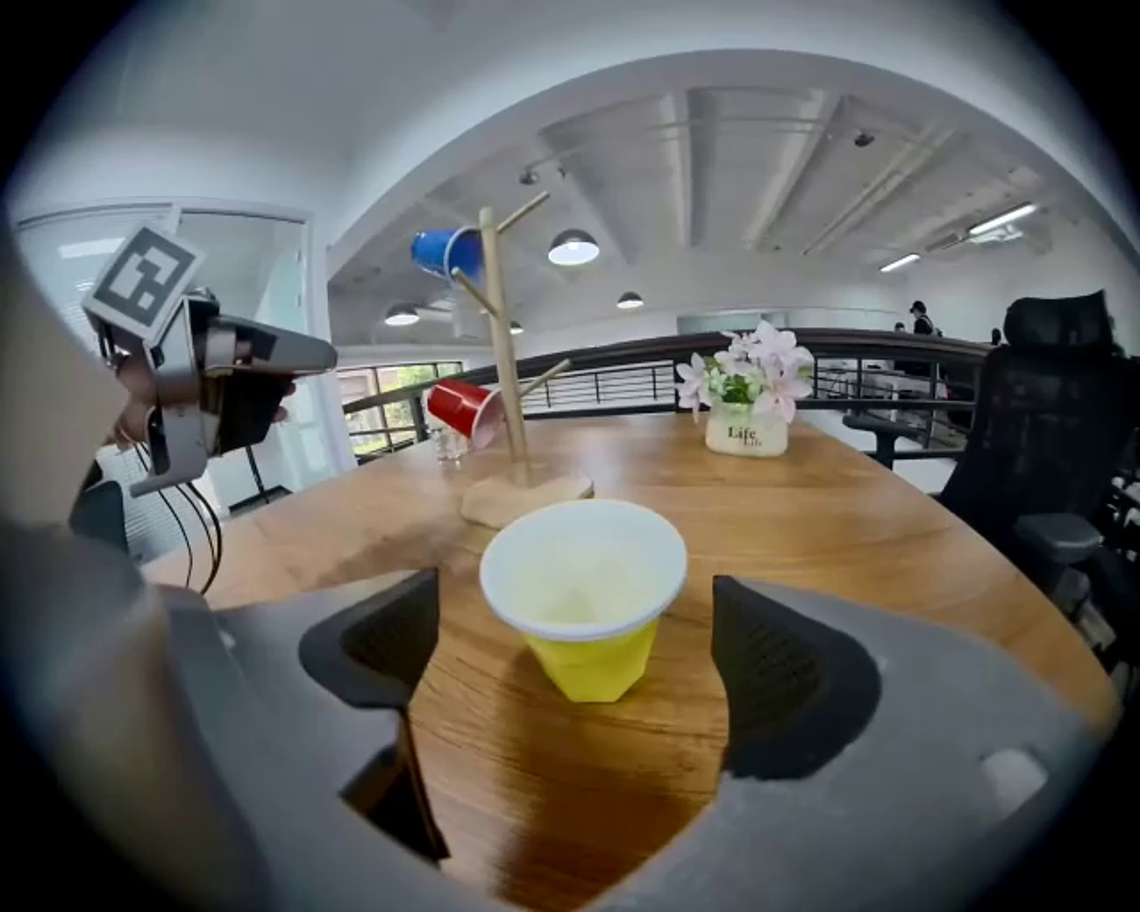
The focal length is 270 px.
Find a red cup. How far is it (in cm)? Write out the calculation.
Location: (472, 410)
Opposite edges: (452, 426), (482, 388)
Size in pixels = sqrt((482 - 452)^2 + (426 - 388)^2) = 48 px
Real size: about 5.3 cm
Depth = focal length * real size / size in pixels = 270 * 5.3 / 48 = 29.8 cm
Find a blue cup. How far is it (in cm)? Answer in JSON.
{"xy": [437, 252], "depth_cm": 23.4}
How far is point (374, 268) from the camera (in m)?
3.185
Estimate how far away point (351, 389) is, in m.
4.425
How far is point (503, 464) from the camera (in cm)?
45.7
